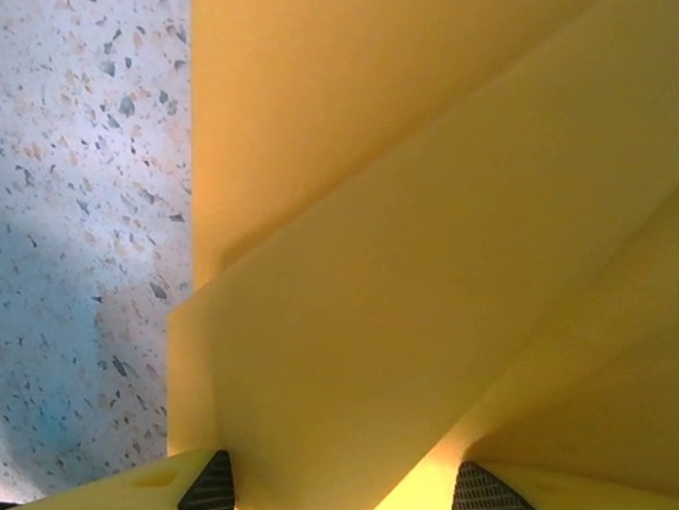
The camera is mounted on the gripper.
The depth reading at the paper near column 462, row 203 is 69mm.
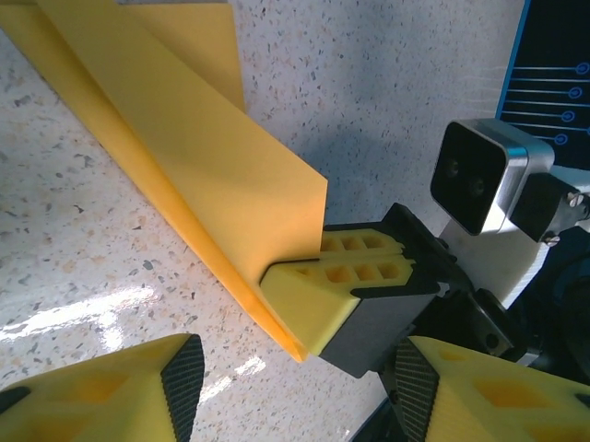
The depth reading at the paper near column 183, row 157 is 108mm.
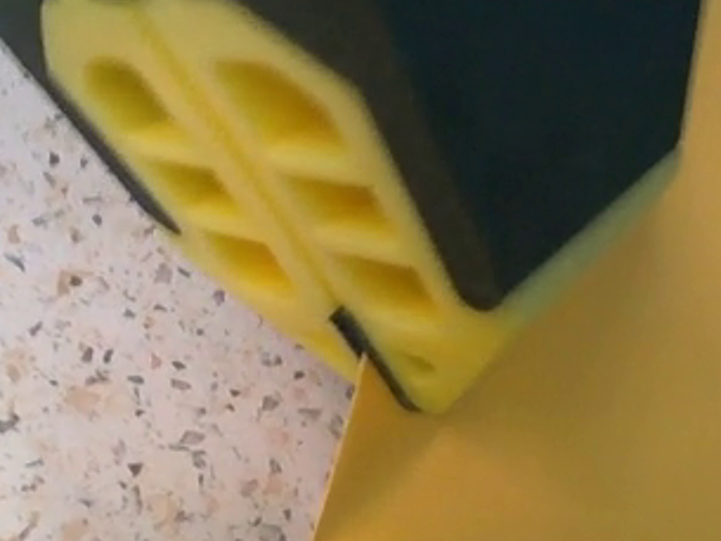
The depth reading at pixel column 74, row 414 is 147mm.
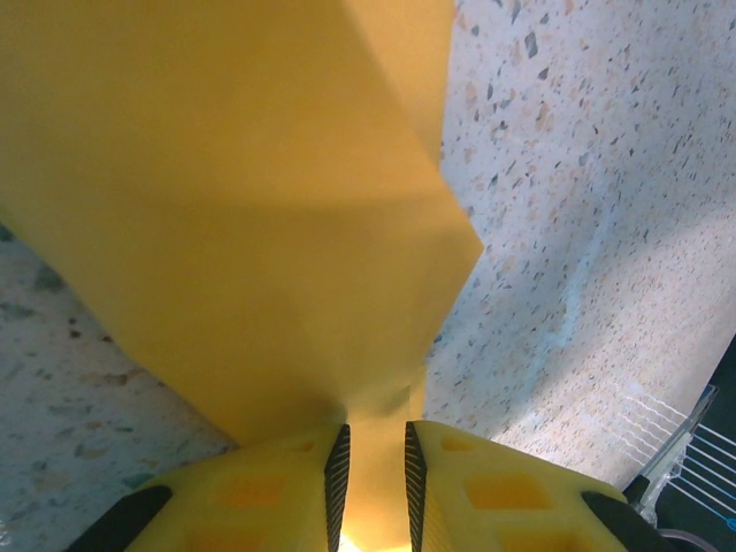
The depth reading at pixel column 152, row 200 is 50mm.
